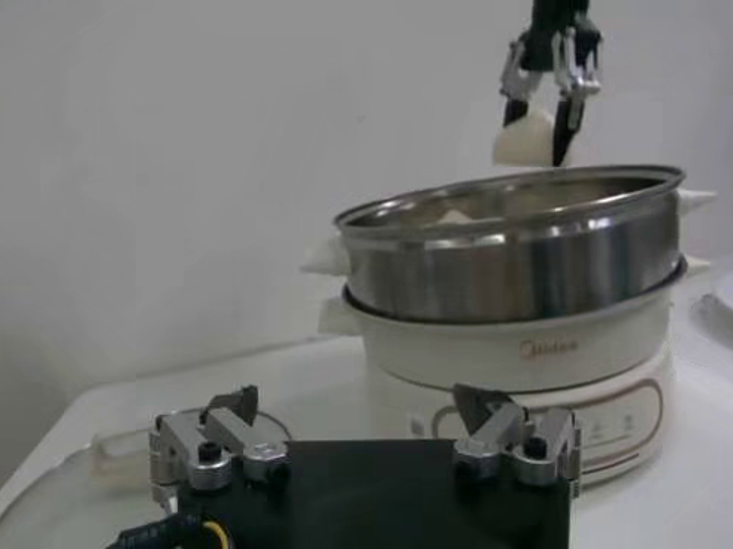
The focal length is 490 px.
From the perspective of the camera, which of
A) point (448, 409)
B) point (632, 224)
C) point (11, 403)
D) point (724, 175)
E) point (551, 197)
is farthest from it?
point (724, 175)

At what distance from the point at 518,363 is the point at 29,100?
2.288ft

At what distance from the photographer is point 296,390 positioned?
62.9 cm

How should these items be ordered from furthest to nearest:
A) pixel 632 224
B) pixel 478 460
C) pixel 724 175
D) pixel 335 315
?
pixel 724 175, pixel 335 315, pixel 632 224, pixel 478 460

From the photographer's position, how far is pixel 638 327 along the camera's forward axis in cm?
36.2

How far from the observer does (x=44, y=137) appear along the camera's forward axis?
645 millimetres

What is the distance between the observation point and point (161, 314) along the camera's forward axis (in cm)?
73.1

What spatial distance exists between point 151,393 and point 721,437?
2.147ft

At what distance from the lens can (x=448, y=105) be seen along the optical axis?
0.738 metres

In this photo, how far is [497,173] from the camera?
77.7 cm

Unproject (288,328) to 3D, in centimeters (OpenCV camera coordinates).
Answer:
(-12.5, 8.7, 77.4)

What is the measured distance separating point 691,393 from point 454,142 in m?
0.446

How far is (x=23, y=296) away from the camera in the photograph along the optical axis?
686mm

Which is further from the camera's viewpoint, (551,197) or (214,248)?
(214,248)

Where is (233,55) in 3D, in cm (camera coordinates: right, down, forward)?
(-18.5, -30.2, 66.7)

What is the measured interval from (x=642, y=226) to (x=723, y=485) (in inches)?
8.14

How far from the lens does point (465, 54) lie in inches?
28.55

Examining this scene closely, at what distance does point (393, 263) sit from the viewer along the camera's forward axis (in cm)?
37.3

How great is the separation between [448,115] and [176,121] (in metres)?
0.395

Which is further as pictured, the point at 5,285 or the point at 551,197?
the point at 5,285

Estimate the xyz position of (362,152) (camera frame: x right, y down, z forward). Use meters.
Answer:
(-0.008, -0.180, 0.731)

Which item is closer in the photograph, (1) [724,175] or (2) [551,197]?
(2) [551,197]

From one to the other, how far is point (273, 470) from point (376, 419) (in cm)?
30.7
